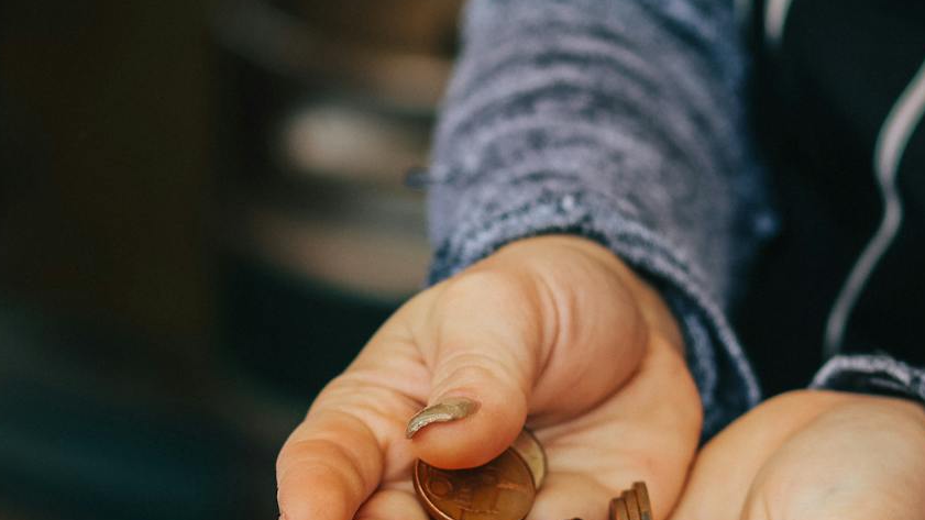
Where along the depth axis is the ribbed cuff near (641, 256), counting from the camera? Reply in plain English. Relative to the camera, the ribbed cuff near (641, 256) sits at a depth of 74.3cm.
